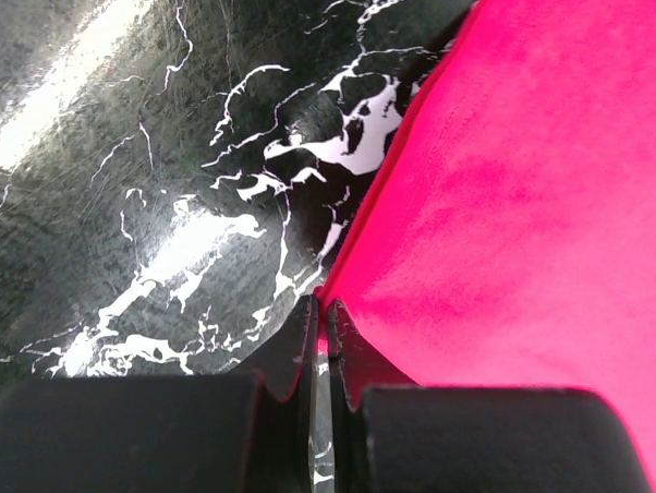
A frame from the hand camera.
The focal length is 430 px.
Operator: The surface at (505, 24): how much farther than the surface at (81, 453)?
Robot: 132 millimeters
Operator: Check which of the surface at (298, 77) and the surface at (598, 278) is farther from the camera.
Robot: the surface at (598, 278)
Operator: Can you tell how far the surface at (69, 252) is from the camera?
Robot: 171 millimeters
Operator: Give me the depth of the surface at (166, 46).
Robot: 145 millimeters
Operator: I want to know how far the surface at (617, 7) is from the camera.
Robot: 165 millimeters
